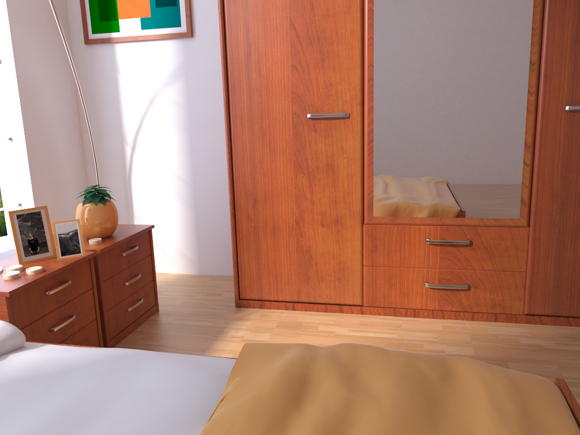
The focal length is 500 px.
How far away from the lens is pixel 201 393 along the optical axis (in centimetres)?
113

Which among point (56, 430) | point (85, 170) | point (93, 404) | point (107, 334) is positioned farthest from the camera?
point (85, 170)

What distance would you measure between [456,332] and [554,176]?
2.45 feet

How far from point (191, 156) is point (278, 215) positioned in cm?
80

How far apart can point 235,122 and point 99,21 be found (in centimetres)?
116

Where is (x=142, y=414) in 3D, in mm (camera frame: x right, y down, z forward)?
(-313, 418, 1065)

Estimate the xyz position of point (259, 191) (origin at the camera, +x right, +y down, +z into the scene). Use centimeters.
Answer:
(-14, -12, 230)

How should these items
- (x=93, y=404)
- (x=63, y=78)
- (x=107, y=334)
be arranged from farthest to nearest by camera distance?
(x=63, y=78), (x=107, y=334), (x=93, y=404)

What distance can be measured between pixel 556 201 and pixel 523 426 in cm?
134

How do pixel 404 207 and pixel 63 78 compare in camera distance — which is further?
pixel 63 78

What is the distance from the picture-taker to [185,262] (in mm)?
2978

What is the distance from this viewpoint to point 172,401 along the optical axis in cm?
111

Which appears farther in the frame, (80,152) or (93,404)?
(80,152)

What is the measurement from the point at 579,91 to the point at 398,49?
0.71m

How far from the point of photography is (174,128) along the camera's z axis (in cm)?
282

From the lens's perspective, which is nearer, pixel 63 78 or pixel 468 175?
pixel 468 175

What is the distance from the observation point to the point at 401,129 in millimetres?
2102

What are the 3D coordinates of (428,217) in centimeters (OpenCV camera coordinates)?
(59, 0, 215)

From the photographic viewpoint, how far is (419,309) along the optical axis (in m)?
2.26

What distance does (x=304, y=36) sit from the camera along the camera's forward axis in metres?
2.11

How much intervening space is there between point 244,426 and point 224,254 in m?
2.00

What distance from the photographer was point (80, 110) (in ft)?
9.59

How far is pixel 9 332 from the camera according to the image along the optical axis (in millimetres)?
1352
